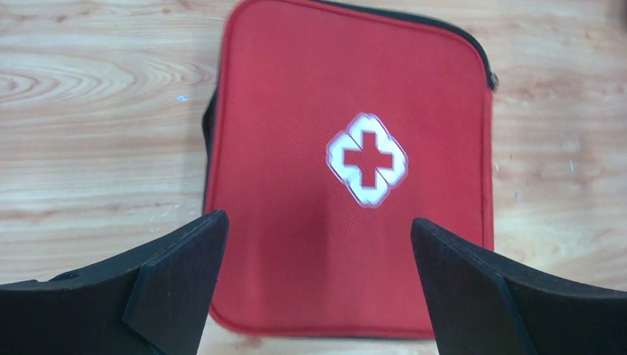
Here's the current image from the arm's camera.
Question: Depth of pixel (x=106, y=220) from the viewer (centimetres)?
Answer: 29.2 centimetres

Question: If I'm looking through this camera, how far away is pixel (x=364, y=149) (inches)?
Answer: 9.1 inches

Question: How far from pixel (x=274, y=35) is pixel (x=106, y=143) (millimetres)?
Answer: 195 millimetres

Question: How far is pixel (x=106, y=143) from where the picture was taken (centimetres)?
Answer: 30.0 centimetres

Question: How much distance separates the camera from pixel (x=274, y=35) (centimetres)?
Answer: 23.4 centimetres

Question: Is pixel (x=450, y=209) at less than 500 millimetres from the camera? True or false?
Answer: true

